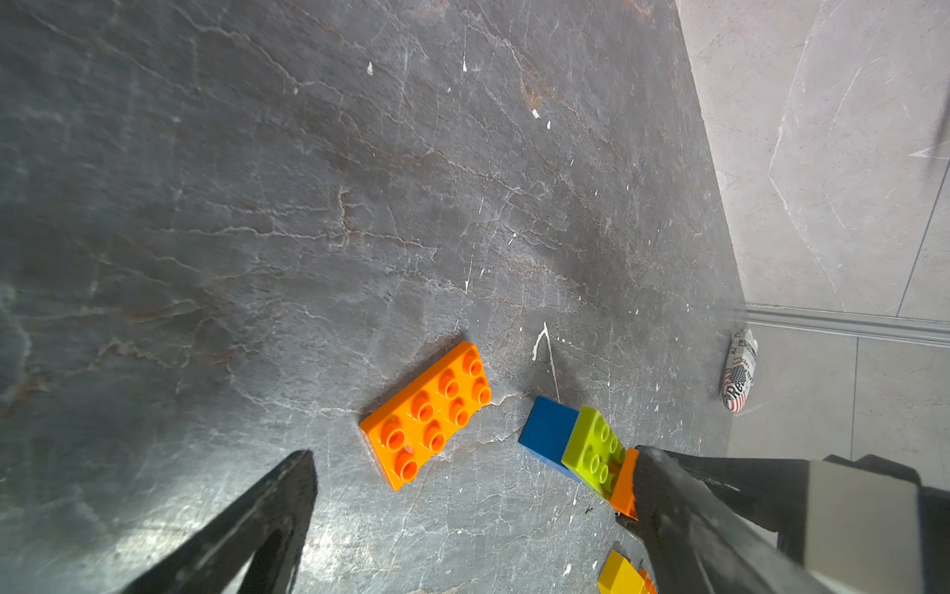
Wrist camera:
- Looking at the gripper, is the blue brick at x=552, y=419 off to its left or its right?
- right
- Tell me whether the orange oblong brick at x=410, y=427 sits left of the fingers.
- yes
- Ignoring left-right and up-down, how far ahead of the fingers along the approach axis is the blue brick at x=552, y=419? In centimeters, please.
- 8.9 centimeters
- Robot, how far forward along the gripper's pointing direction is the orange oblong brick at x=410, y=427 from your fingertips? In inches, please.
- 1.6 inches
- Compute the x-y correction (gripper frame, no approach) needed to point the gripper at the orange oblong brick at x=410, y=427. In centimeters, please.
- left by 2.7 centimeters / down by 3.1 centimeters
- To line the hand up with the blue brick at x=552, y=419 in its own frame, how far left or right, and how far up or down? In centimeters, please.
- right by 5.0 centimeters / down by 7.8 centimeters
